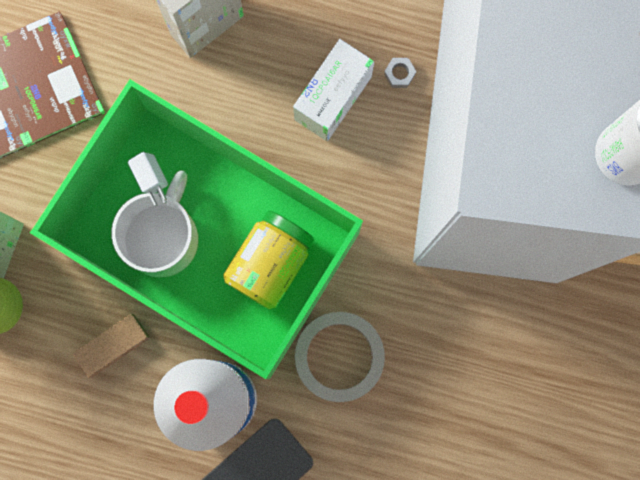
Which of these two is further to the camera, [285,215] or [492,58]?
[285,215]

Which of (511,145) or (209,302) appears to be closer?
(511,145)

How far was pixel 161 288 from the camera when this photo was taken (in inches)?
54.14

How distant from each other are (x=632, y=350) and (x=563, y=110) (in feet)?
1.646

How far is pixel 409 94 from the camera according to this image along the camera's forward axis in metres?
1.406

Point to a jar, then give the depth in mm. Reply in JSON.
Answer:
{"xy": [269, 259], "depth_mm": 1309}

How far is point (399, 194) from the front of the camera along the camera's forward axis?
1.392m

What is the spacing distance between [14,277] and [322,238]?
1.200 ft

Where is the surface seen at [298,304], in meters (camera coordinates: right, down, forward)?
(-0.025, 0.076, 1.374)

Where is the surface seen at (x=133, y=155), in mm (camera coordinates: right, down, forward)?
(-222, -101, 1393)

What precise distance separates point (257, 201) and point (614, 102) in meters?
0.534

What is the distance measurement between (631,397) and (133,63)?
2.331 feet

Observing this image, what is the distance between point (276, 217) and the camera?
52.04 inches

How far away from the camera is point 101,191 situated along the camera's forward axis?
1.388 m

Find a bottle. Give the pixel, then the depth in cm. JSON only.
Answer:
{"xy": [204, 403], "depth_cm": 105.5}

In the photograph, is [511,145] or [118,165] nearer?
[511,145]

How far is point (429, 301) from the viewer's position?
1.377 meters

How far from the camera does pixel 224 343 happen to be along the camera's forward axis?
1.368m

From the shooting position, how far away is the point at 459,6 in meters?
1.187
